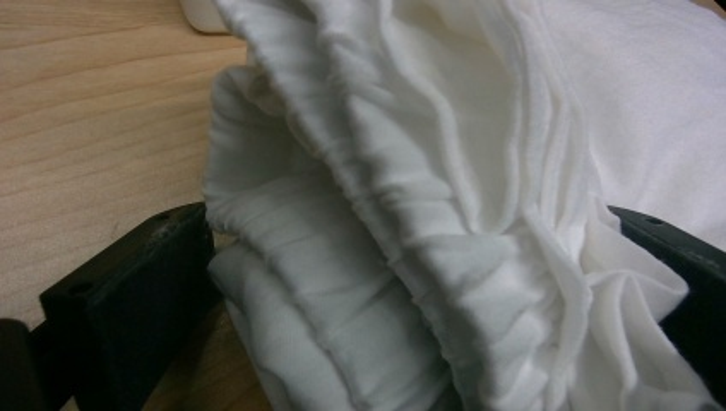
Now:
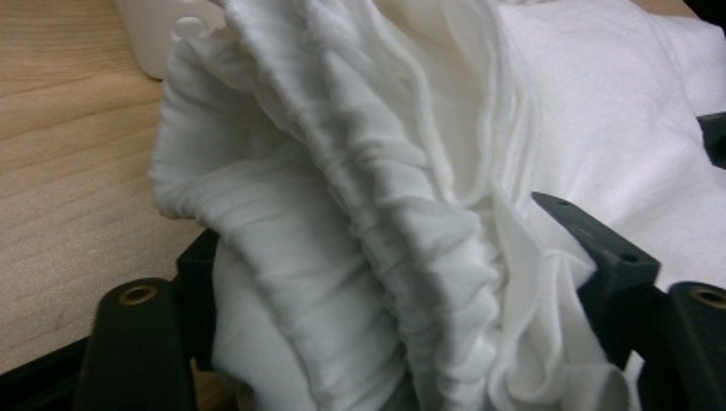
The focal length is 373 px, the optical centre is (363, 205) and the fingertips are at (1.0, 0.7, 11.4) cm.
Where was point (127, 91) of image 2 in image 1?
[174, 41]
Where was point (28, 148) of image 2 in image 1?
[87, 83]
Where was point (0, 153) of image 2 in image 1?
[63, 85]
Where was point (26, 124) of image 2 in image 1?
[85, 63]
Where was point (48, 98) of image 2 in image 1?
[104, 42]
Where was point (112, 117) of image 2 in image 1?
[160, 62]
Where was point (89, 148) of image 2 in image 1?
[142, 87]
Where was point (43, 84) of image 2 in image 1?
[100, 30]
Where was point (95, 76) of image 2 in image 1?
[145, 26]
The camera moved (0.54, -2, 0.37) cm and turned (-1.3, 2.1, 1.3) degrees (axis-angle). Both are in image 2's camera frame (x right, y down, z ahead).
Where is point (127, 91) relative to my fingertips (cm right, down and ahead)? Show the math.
In image 1: (174, 41)
Lens distortion: small
Corrected for the turn = (174, 41) rotated by (1.3, -2.1, -1.3) degrees = (150, 32)
Shift in y = 32 − 91 = -59 px
Pixels from centre = 32 − 205 = -173 px
Depth = (focal length × move down − pixels from centre × move ahead) ÷ shift = (373 × (-2) − (-173) × 0.37) ÷ (-59) = (-746 − (-64.01)) ÷ (-59) = -681.99 ÷ (-59) = 11.6 cm
Right of the camera = (x − centre x) × depth ÷ focal length = (127 − 363) × 11.6 ÷ 373 = -7.3 cm
Down from the camera = (y − centre y) × depth ÷ focal length = (91 − 205) × 11.6 ÷ 373 = -3.5 cm
Offset = (right, down, depth) − fingertips = (-7.3, -3.5, 11.6) − (1.0, 0.7, 11.4) = (-8.3, -4.2, 0.2) cm
Is that point where the fingertips would close? no
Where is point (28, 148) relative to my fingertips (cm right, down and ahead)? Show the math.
In image 1: (87, 83)
Lens distortion: small
Corrected for the turn = (87, 83) rotated by (1.3, -2.1, -1.3) degrees = (60, 77)
Shift in y = 77 − 148 = -71 px
Pixels from centre = 77 − 205 = -128 px
Depth = (focal length × move down − pixels from centre × move ahead) ÷ shift = (373 × (-2) − (-128) × 0.37) ÷ (-71) = (-746 − (-47.36)) ÷ (-71) = -698.64 ÷ (-71) = 9.8 cm
Right of the camera = (x − centre x) × depth ÷ focal length = (28 − 363) × 9.8 ÷ 373 = -8.8 cm
Down from the camera = (y − centre y) × depth ÷ focal length = (148 − 205) × 9.8 ÷ 373 = -1.5 cm
Offset = (right, down, depth) − fingertips = (-8.8, -1.5, 9.8) − (1.0, 0.7, 11.4) = (-9.8, -2.2, -1.6) cm
Is that point where the fingertips would close? no
